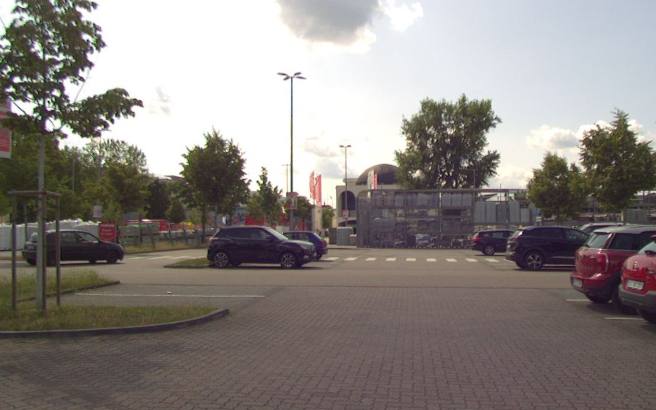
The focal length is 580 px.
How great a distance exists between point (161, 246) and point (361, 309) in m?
31.8

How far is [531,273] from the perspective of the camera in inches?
793

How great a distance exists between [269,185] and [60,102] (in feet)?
83.7

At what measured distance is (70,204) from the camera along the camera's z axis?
5955 cm

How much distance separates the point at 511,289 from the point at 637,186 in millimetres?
11964

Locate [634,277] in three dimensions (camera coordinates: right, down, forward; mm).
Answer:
(4622, 1058, 8388)

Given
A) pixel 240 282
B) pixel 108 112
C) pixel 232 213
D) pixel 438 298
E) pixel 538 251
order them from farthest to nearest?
pixel 232 213 → pixel 538 251 → pixel 240 282 → pixel 438 298 → pixel 108 112

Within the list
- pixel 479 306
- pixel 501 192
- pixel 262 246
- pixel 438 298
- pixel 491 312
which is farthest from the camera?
pixel 501 192

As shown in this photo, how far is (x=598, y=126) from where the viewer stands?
22.7 meters

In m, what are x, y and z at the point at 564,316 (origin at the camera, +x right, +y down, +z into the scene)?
(4.09, 1.87, 9.68)

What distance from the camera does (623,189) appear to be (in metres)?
22.1

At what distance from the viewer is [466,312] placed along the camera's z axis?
10465mm

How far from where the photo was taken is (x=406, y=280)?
54.7 feet

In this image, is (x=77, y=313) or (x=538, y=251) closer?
(x=77, y=313)

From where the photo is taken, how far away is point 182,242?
47.6 metres

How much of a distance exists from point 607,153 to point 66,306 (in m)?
19.9

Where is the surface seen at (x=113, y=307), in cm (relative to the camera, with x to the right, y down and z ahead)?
(-414, 193, 1151)

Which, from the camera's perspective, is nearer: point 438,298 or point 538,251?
point 438,298

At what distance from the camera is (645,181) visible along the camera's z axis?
22.3 metres

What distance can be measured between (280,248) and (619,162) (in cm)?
1378

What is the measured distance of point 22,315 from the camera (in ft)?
29.7

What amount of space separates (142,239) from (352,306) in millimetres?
33515

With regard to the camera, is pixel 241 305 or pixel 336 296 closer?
pixel 241 305
